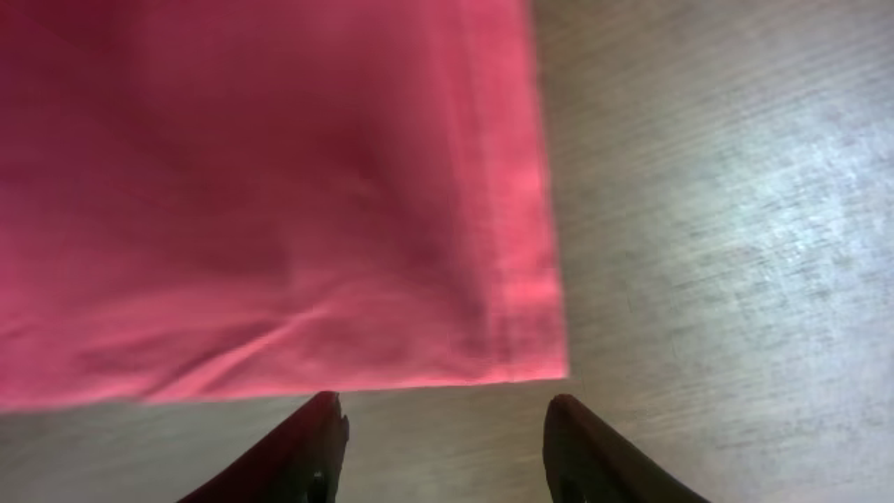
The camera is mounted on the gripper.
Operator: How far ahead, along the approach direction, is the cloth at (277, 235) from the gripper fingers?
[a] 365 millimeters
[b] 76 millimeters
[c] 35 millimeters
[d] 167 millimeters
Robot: [c] 35 millimeters
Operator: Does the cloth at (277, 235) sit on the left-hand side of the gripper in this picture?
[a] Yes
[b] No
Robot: [a] Yes
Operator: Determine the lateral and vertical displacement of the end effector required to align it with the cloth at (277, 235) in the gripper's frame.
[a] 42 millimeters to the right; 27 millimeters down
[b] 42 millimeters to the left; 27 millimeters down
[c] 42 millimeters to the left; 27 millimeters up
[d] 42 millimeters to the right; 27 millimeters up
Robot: [c] 42 millimeters to the left; 27 millimeters up
